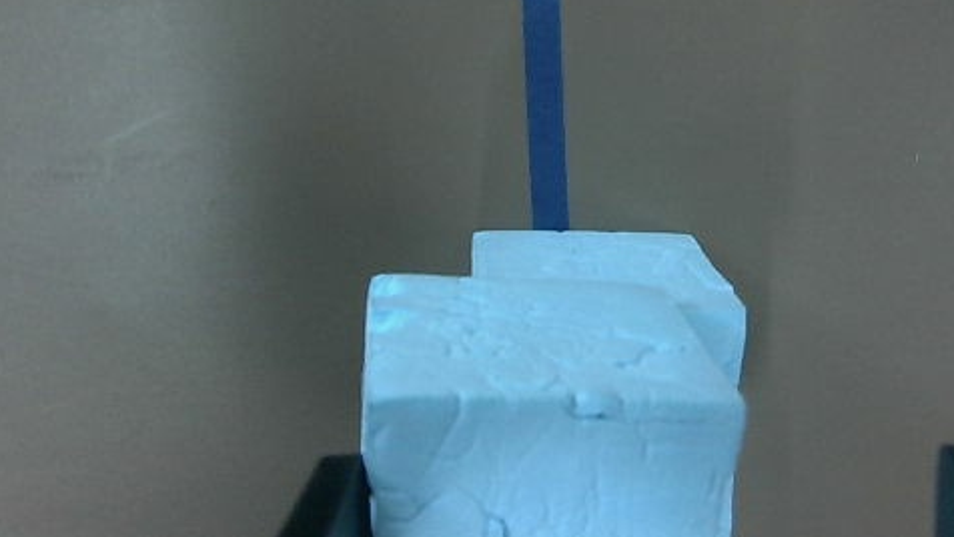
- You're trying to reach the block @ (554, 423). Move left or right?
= left
